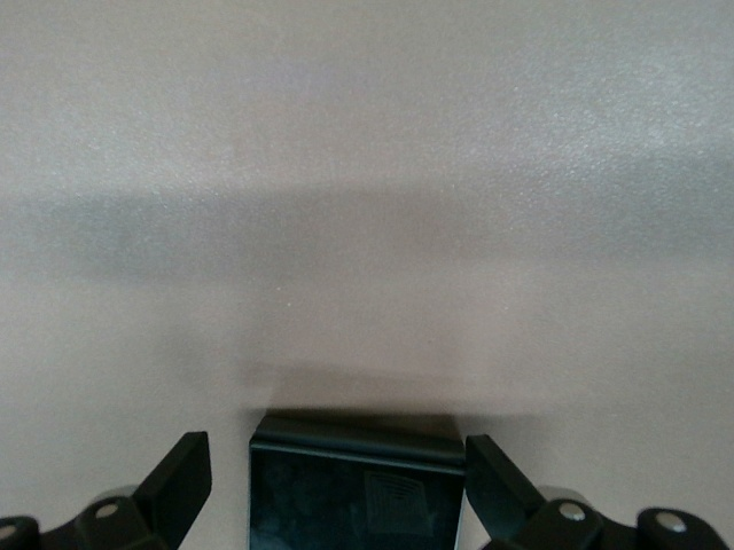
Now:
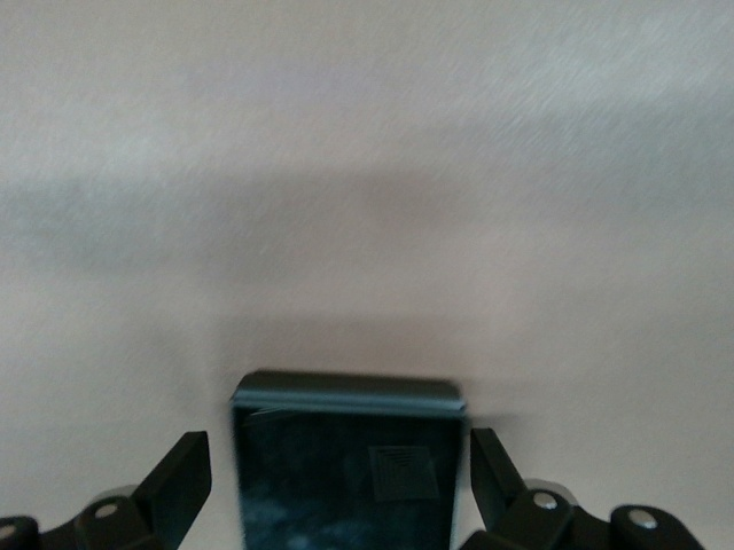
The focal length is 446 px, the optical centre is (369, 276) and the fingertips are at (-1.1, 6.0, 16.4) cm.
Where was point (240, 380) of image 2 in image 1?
[258, 416]
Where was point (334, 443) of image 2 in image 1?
[341, 490]
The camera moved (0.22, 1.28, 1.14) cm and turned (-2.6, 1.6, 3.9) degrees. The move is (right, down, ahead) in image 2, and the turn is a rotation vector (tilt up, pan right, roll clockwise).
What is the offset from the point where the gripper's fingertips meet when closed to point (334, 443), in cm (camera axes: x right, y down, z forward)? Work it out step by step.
Match in image 1: (341, 490)
Lens distortion: small
Without the rotation = (341, 490) rotated by (2.6, -1.6, -3.9) degrees = (343, 468)
Disparity in y = 468 - 443 = 25 px
Pixels from centre = 468 - 276 = 192 px
Depth = (focal length * move down - pixels from centre * move ahead) / disparity = (446 * 1.28 - 192 * 1.14) / 25 = (570.88 - 218.88) / 25 = 352 / 25 = 14.1 cm
Right of the camera = (x - centre x) * depth / focal length = (334 - 369) * 14.1 / 446 = -1.1 cm
Down from the camera = (y - centre y) * depth / focal length = (443 - 276) * 14.1 / 446 = 5.3 cm
Offset = (right, down, depth) - fingertips = (-1.1, 5.3, 14.1) - (-1.1, 6.0, 16.4) = (0.0, -0.7, -2.3) cm
Between the fingers? yes
